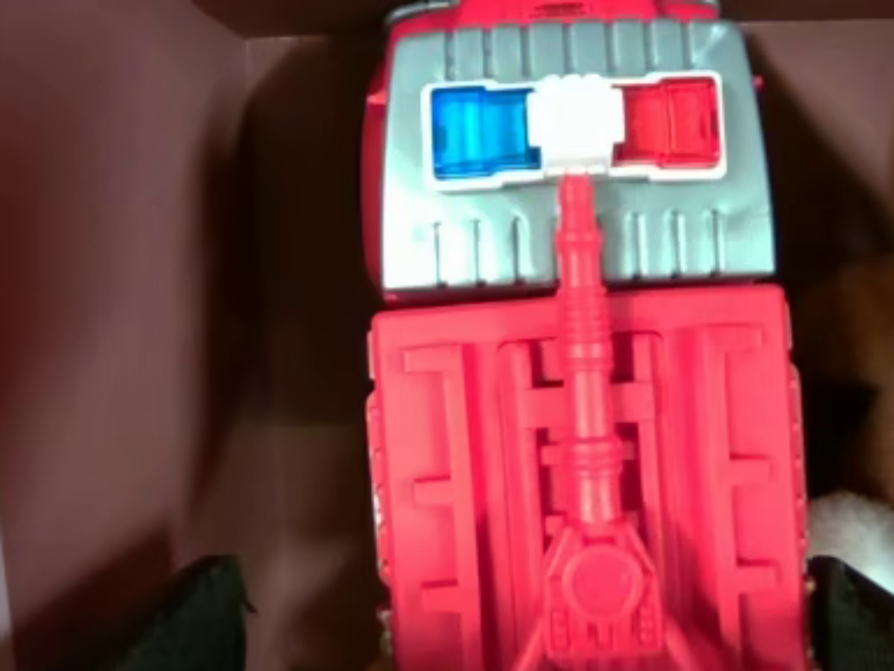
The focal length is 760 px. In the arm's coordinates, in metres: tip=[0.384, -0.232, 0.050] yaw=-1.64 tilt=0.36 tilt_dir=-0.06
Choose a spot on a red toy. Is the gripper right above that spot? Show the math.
Red toy: at (588, 444)
Where the gripper would land: (519, 593)
Offset right in the picture ≈ 0.007 m
Offset up in the picture ≈ 0.023 m
Picture right, in the arm's axes = (cos(yaw), sin(yaw)) = (cos(-1.64), sin(-1.64)) = (-0.069, -0.998)
Picture up, in the arm's axes = (-sin(yaw), cos(yaw)) = (0.998, -0.069)
Move = offset right × picture right + offset up × picture up = 0.007 × (-0.069, -0.998) + 0.023 × (0.998, -0.069) = (0.022, -0.009) m
Target = tip + move = (0.384, -0.232) + (0.022, -0.009) = (0.406, -0.241) m
Length of the move = √(0.022² + (-0.009)²) = 0.024 m
Lined up (within 0.02 m)? 0.024 ≥ 0.02, so no
